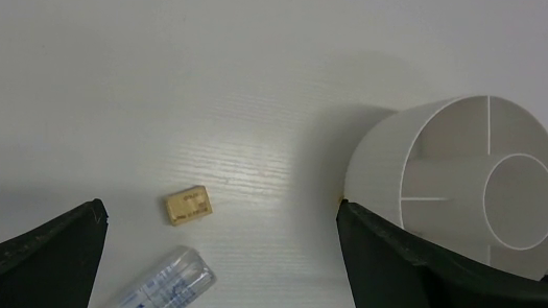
<question>Please report the distance between the fingertips and the small yellowish eraser at <187, 206>.</question>
<answer>164 mm</answer>
